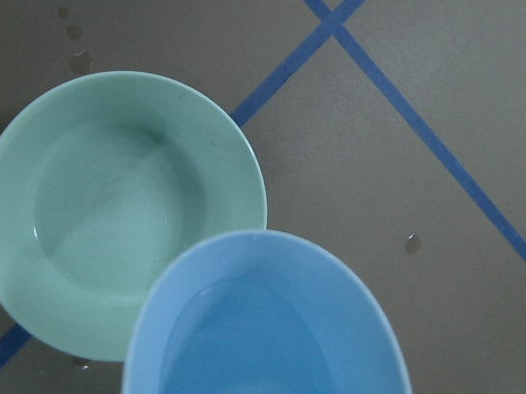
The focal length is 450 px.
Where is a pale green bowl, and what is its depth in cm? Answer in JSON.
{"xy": [123, 168], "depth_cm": 22.5}
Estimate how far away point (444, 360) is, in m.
0.275
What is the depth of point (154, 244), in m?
0.226
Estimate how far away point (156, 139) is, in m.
0.226
